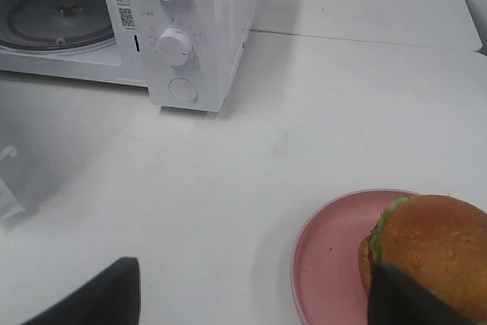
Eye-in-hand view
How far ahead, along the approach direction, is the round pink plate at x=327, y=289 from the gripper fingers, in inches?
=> About 8.3in, forward only.
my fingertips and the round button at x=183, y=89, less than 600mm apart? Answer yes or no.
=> Yes
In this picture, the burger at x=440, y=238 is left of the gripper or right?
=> It's right for the burger at x=440, y=238.
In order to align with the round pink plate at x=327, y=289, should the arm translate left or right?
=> Confirmed: right.
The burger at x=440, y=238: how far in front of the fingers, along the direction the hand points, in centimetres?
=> Something like 16.6cm.
